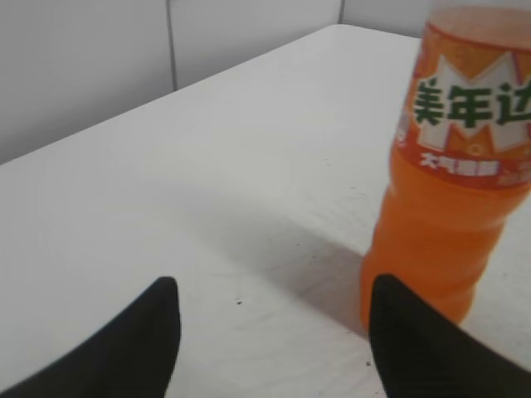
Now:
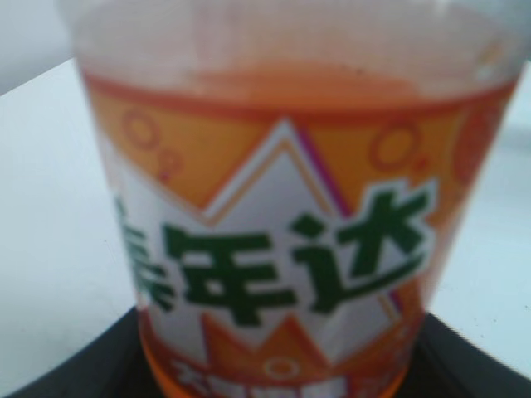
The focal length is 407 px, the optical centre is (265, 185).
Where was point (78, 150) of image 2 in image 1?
[286, 109]
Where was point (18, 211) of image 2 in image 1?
[251, 138]
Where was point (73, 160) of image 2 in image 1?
[283, 115]
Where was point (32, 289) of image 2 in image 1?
[264, 182]
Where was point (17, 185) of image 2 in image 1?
[249, 123]
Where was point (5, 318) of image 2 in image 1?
[249, 192]
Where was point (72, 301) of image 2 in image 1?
[287, 193]
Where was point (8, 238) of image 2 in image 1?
[247, 152]
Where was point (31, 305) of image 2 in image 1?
[263, 189]
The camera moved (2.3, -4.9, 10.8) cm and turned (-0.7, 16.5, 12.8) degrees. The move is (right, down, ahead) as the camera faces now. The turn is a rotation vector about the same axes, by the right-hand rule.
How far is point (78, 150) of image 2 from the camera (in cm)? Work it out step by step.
In image 1: (286, 109)
Lens distortion: small
With the camera's turn undone = (286, 109) rotated by (0.7, -16.5, -12.8) degrees = (149, 112)
Shift in x = 149 - 78 = 71 px
Pixels from centre = 149 - 265 = -116 px
Depth = (focal length × move right - pixels from centre × move ahead) / shift = (407 × 2.3 - (-116) × 10.8) / 71 = (936.1 - (-1252.8)) / 71 = 2188.9 / 71 = 30.8 cm
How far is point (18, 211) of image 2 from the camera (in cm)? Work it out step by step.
In image 1: (251, 138)
Lens distortion: small
With the camera's turn undone = (251, 138) rotated by (0.7, -16.5, -12.8) degrees = (118, 148)
Shift in x = 118 - 18 = 100 px
Pixels from centre = 118 - 265 = -147 px
Depth = (focal length × move right - pixels from centre × move ahead) / shift = (407 × 2.3 - (-147) × 10.8) / 100 = (936.1 - (-1587.6)) / 100 = 2523.7 / 100 = 25.2 cm
